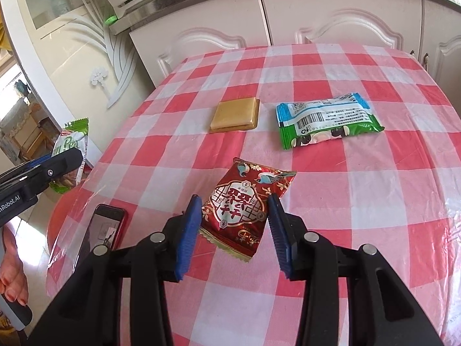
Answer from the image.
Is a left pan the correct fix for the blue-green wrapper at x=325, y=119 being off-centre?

no

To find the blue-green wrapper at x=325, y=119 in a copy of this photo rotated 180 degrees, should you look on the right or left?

left

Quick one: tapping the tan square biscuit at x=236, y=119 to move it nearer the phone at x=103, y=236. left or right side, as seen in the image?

right

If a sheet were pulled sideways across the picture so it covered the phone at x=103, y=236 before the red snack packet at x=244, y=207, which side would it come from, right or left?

left

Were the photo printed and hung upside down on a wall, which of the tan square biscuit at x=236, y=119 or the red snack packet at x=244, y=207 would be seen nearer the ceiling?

the red snack packet

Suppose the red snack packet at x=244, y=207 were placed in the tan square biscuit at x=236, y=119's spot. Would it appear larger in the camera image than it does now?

no

